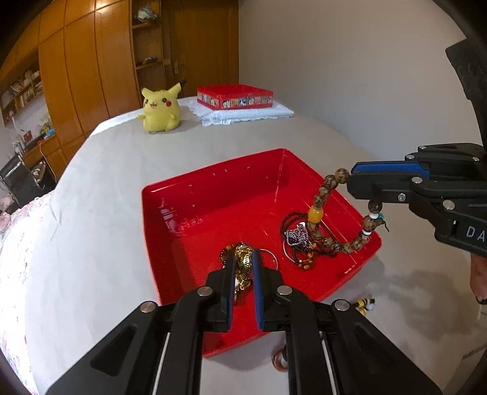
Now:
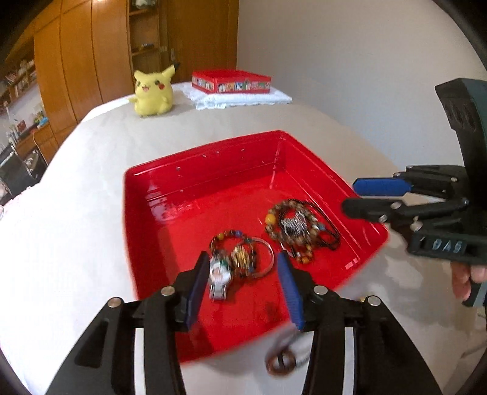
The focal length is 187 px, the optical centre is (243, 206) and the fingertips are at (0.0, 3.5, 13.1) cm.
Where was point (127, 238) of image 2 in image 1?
[148, 249]
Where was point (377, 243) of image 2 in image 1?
[372, 249]
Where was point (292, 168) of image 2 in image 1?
[295, 183]
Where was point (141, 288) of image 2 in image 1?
[162, 294]
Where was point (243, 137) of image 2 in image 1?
[249, 156]
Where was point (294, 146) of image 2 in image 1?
[296, 163]
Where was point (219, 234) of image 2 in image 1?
[227, 246]
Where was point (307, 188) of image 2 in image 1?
[309, 202]
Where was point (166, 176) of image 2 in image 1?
[179, 193]
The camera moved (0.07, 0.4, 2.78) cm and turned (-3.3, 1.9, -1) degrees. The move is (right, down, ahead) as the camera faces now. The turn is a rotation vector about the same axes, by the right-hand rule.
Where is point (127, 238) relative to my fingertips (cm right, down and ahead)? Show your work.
Same point in image 1: (148, 249)
Lens distortion: too large to triangulate
Depth by eye ≈ 14.7 cm
Right of the camera ≈ -10.7 cm
Down from the camera ≈ 2.9 cm
From the fingertips = (right, down, depth) - fingertips = (-10.7, 2.9, 14.7) - (0.0, 3.5, 13.1) = (-10.7, -0.6, 1.6) cm
Is that point where the fingertips would close? no
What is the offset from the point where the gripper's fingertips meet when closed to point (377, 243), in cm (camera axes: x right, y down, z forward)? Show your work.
Same point in image 1: (372, 249)
Lens distortion: too large to triangulate
Depth by eye ≈ 17.0 cm
Right of the camera ≈ 15.2 cm
Down from the camera ≈ 4.1 cm
From the fingertips = (right, down, depth) - fingertips = (15.2, 4.1, 17.0) - (0.0, 3.5, 13.1) = (15.2, 0.6, 3.9) cm
Is that point where the fingertips would close? no
